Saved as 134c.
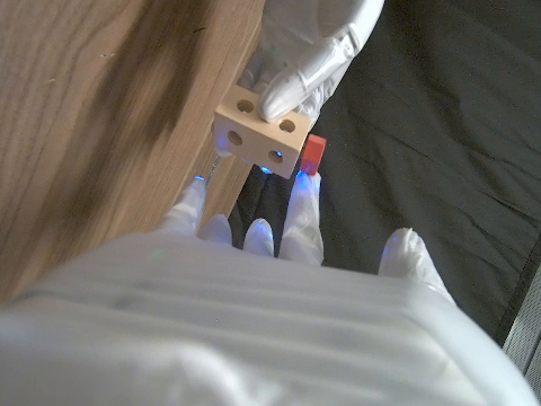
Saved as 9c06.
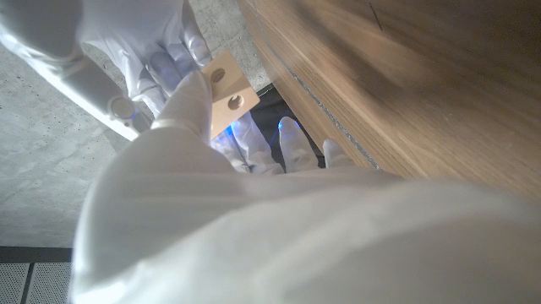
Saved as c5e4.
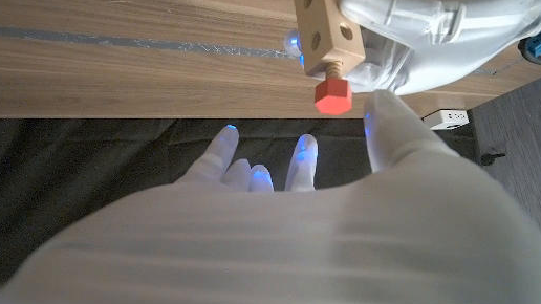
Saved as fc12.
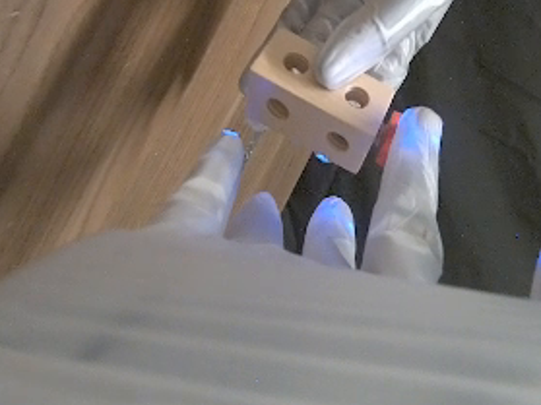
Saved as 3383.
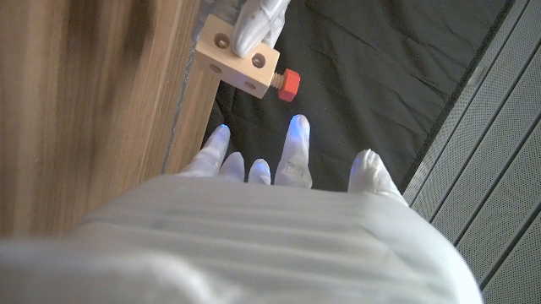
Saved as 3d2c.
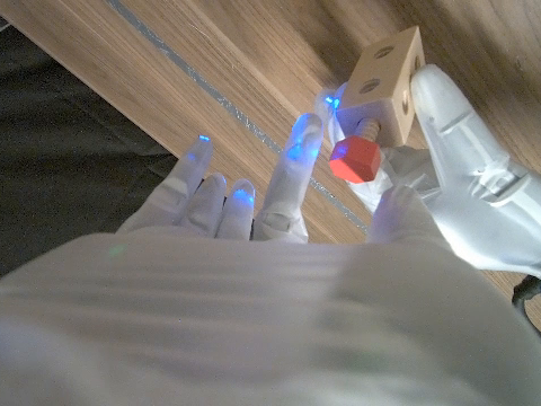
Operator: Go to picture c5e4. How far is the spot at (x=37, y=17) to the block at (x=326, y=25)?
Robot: 35.8 cm.
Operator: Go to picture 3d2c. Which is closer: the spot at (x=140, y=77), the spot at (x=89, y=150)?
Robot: The spot at (x=140, y=77).
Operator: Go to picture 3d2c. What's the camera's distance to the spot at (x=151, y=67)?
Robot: 39.4 cm.
